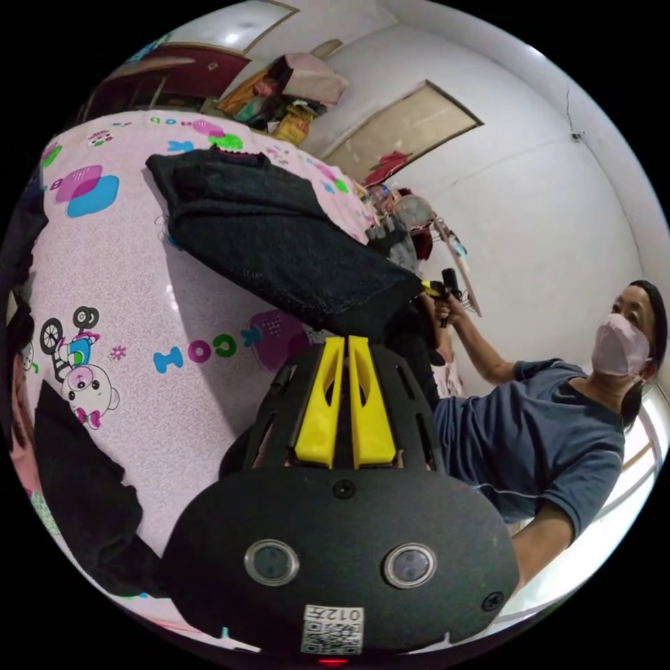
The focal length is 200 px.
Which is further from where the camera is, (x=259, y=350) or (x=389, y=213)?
(x=389, y=213)

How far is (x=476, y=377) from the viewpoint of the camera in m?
1.74

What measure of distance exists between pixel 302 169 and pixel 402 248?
28.21 inches

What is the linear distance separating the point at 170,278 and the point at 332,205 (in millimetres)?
799

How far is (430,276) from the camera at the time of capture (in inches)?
66.55

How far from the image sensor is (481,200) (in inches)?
46.36

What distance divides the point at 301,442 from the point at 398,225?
1269 mm

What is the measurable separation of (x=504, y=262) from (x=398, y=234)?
45.40 inches

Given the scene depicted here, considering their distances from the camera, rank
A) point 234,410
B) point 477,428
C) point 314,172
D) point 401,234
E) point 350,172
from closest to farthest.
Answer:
point 234,410, point 477,428, point 314,172, point 401,234, point 350,172

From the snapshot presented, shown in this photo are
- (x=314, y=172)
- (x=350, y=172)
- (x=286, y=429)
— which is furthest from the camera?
(x=350, y=172)

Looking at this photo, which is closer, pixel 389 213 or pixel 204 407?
pixel 204 407

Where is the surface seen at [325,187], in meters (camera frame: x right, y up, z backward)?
(-0.064, 0.771, -0.811)

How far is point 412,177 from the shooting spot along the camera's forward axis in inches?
56.77

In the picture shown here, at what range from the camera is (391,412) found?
0.07 m

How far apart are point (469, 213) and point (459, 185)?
0.948ft

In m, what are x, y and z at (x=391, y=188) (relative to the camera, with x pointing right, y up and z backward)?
(0.405, 1.144, -1.185)

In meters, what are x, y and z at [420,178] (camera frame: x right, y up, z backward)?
(0.797, 1.568, -1.406)

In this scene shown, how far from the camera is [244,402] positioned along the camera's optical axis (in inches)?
12.53

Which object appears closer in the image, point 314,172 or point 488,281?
point 314,172

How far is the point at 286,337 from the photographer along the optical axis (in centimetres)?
42.8

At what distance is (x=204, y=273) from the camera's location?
0.32 metres

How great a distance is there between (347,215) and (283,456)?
3.542 ft

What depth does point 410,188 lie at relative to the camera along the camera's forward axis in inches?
59.08
